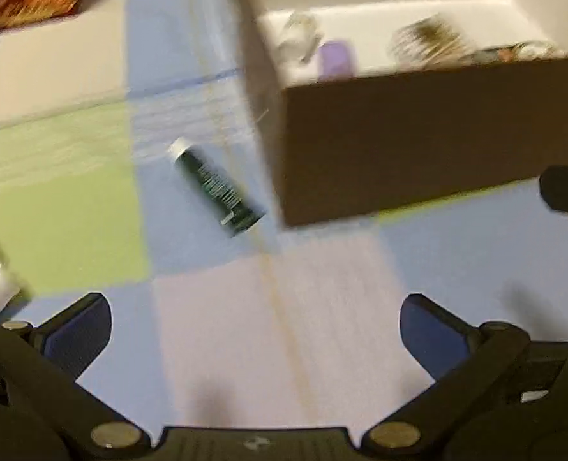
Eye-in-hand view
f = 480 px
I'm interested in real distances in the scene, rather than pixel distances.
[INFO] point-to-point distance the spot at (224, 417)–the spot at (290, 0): 37.0 cm
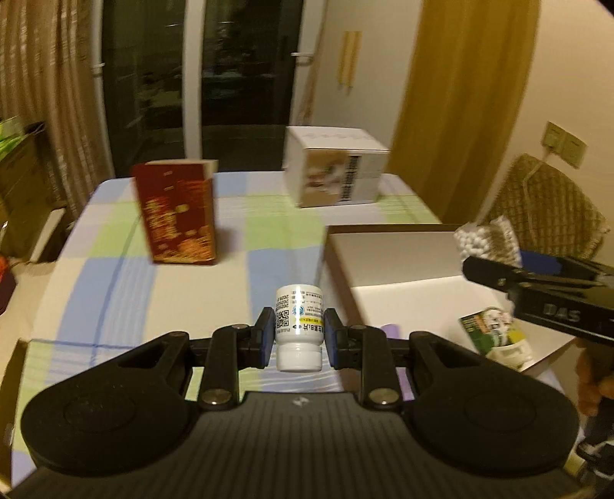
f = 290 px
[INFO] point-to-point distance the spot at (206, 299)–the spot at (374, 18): 93.7 cm
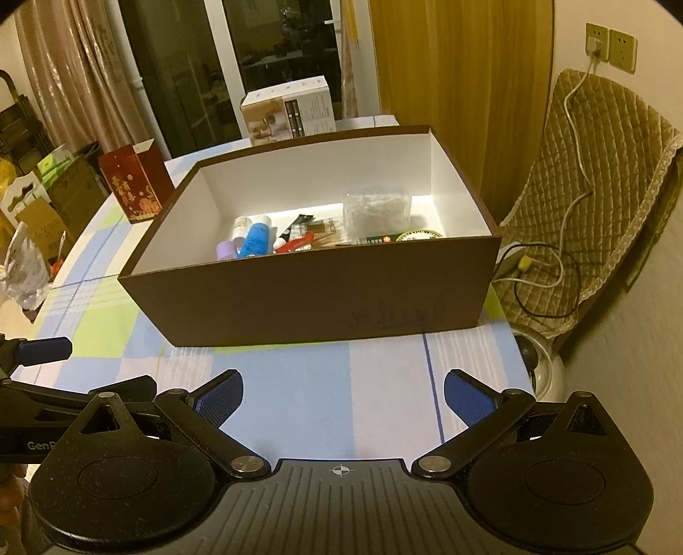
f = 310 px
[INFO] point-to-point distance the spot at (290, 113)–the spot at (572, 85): 66.2 cm
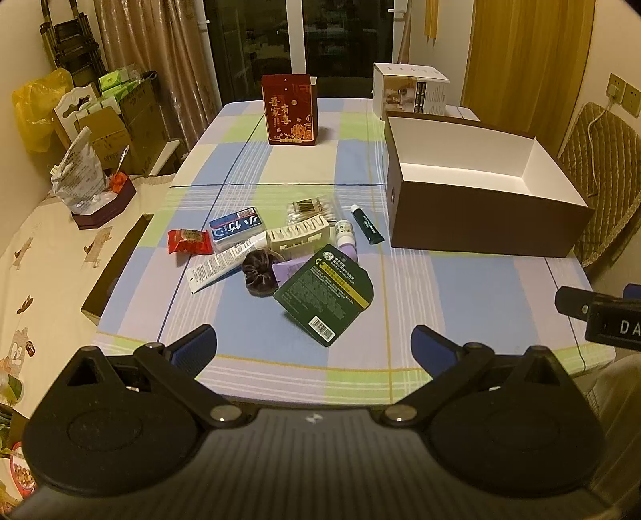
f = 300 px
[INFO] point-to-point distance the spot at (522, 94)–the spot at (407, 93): 49.7 cm
